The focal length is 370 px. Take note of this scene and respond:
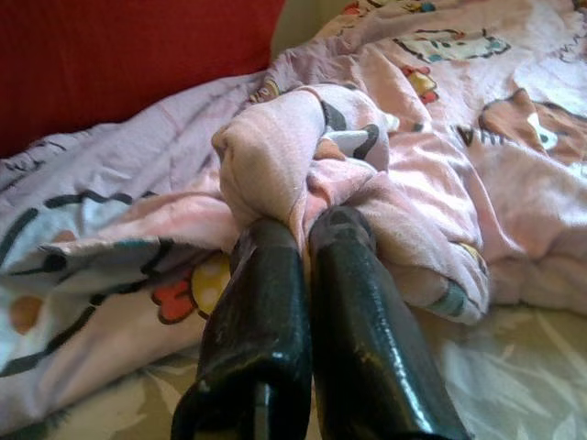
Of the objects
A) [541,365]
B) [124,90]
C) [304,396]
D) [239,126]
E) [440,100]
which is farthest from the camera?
[440,100]

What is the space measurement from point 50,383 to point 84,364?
0.079 ft

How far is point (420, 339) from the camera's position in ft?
0.20

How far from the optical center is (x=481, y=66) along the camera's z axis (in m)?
0.66

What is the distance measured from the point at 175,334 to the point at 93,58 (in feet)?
1.05

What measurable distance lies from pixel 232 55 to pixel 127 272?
1.378ft

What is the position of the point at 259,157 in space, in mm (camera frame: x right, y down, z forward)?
(-7, -14, 89)

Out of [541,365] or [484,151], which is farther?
[484,151]

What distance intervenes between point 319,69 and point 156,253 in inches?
18.99

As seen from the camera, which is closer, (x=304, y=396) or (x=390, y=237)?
(x=304, y=396)

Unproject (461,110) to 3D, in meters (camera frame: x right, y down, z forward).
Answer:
(0.263, -0.161, 0.551)

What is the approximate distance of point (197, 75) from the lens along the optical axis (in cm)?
55.5

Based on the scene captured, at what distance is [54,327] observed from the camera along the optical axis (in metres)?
0.29

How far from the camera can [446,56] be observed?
695 mm

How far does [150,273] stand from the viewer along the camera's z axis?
316 mm

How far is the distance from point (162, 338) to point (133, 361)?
27mm

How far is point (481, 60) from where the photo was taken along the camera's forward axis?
67.4cm

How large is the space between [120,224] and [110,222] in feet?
0.13

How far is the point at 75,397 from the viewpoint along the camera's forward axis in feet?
0.92

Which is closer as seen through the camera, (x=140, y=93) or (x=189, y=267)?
(x=189, y=267)

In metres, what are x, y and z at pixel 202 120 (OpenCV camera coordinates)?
(-0.115, -0.129, 0.493)

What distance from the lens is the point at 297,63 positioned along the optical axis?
0.66 m

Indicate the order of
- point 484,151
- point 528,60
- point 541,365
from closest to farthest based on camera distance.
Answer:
point 541,365 < point 484,151 < point 528,60
